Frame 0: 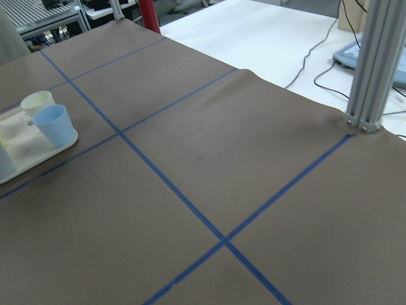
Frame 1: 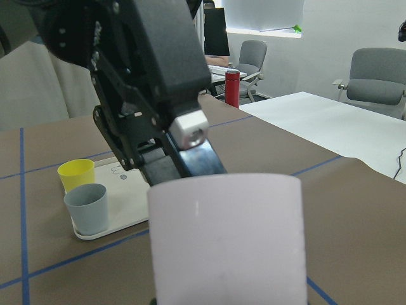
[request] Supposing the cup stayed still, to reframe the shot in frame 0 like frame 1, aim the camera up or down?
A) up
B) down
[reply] A
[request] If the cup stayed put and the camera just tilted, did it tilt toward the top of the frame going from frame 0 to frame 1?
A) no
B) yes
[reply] B
